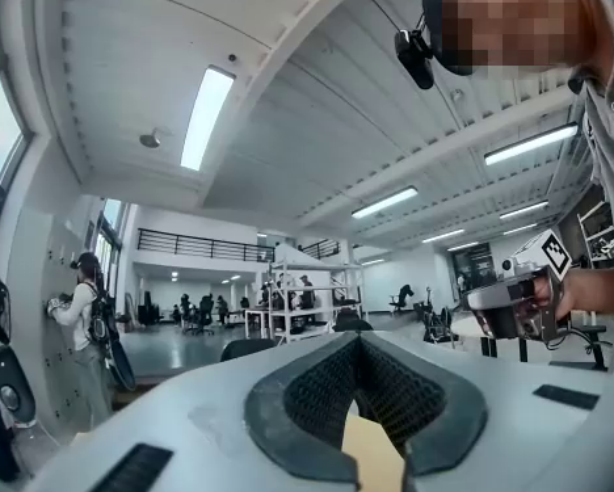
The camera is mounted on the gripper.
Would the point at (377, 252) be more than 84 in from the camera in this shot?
Yep
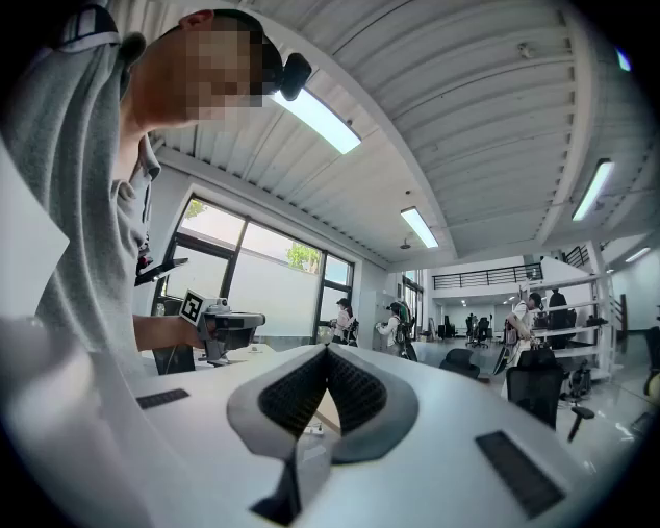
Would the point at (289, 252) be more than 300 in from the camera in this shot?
Nope
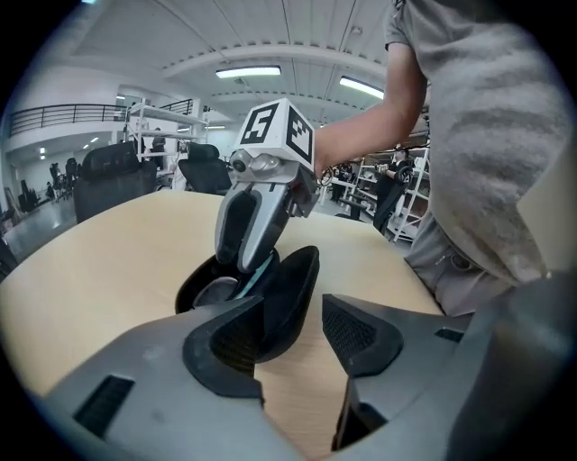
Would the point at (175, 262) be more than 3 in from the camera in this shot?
Yep
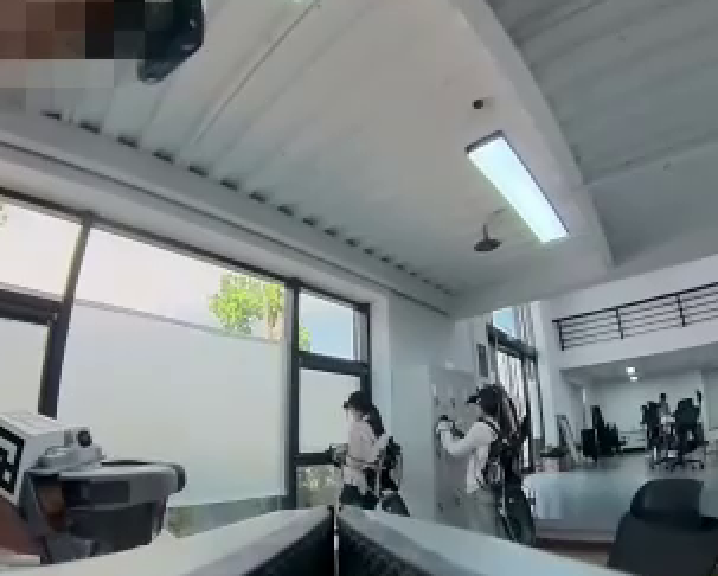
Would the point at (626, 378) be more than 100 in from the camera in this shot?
Yep
